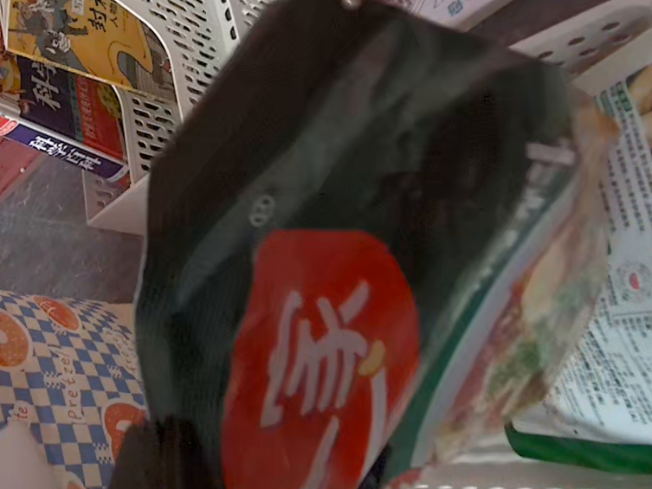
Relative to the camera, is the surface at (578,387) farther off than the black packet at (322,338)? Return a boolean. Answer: True
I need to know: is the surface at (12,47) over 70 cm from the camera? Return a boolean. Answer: False
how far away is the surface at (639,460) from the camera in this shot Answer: 34.3 cm.
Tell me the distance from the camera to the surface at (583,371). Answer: 35.3 cm.
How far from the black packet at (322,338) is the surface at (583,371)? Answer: 27.8 cm.
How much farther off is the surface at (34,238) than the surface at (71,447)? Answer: 45.3 cm.
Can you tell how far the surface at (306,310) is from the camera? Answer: 10.4 cm.
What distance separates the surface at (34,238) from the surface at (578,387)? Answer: 70.5 cm.
